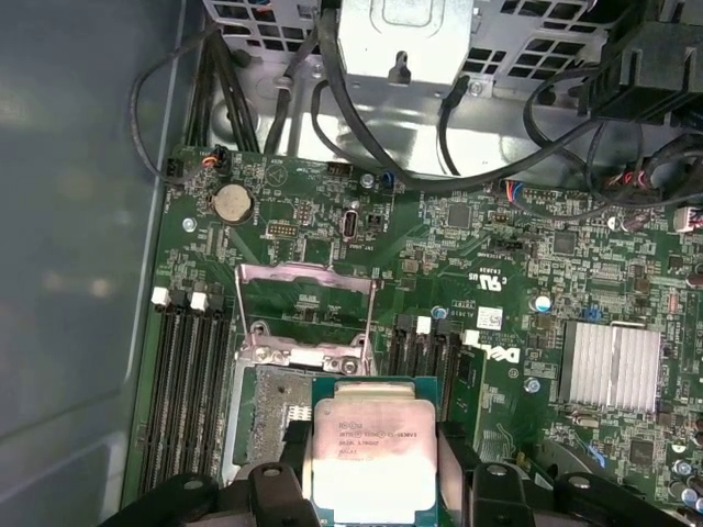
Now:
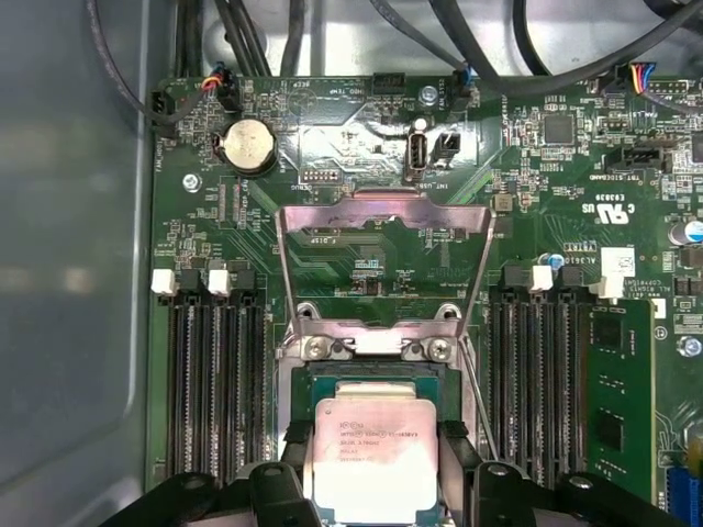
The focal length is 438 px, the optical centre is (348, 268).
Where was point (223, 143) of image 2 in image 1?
[214, 200]
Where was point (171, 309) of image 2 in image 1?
[164, 315]
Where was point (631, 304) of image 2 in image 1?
[476, 351]
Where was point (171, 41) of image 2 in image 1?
[187, 113]
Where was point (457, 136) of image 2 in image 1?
[380, 217]
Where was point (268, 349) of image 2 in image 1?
[230, 351]
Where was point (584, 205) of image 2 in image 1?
[470, 274]
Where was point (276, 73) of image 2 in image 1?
[262, 146]
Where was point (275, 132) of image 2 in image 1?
[253, 195]
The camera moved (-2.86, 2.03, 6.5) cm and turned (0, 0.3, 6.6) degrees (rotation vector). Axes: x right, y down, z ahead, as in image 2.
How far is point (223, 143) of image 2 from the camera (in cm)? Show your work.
Same point in image 1: (214, 200)
Lens distortion: small
With the camera's turn undone = (214, 200) rotated by (0, -0.3, -6.6) degrees = (205, 216)
Shift in y = 216 - 143 = 73 px
Pixels from centre = 216 - 268 = -52 px
Depth = (focal length · move down - pixels from centre · move ahead) / shift = (438 · 2.03 - (-52) · 6.5) / 73 = (889.14 - (-338)) / 73 = 1227.14 / 73 = 16.8 cm
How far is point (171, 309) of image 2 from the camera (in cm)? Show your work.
Same point in image 1: (164, 315)
Lens distortion: small
With the camera's turn undone = (164, 315) rotated by (0, -0.3, -6.6) degrees = (168, 336)
Shift in y = 336 - 309 = 27 px
Pixels from centre = 336 - 268 = 68 px
Depth = (focal length · move down - pixels from centre · move ahead) / shift = (438 · 2.03 - 68 · 6.5) / 27 = (889.14 - 442) / 27 = 447.14 / 27 = 16.6 cm
